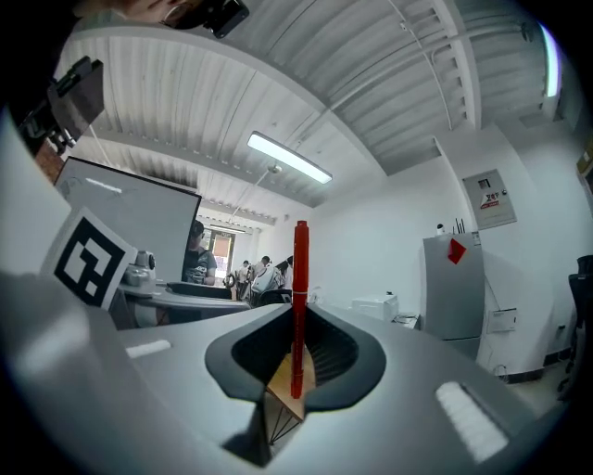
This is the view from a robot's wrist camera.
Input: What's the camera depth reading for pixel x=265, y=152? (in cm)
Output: 134 centimetres
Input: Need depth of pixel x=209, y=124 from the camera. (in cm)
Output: 127 centimetres
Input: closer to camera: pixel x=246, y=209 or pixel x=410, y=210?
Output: pixel x=410, y=210
